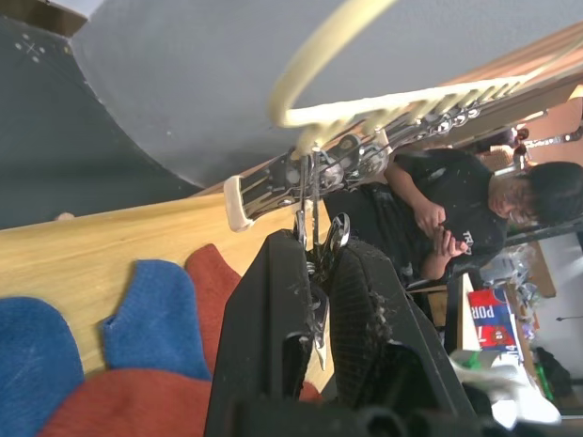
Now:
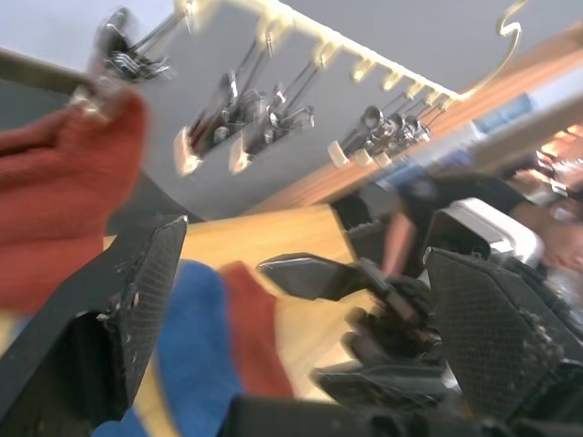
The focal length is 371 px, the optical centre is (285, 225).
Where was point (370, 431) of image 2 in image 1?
on the gripper
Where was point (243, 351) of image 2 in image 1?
hidden
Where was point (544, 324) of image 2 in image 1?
on the gripper
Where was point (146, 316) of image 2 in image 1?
on the gripper
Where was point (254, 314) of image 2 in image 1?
hidden
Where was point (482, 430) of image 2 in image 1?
on the gripper
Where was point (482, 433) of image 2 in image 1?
on the gripper
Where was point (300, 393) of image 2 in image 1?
hidden
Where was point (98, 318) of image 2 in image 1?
on the gripper
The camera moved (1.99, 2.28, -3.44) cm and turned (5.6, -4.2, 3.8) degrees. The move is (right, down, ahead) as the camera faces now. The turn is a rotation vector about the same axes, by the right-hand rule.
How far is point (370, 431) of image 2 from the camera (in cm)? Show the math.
Same point in image 1: it moves with the camera, so can't triangulate
Depth ≈ 4.7 cm
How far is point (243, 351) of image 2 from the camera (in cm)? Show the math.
Same point in image 1: hidden, so can't triangulate
Depth ≈ 36.7 cm
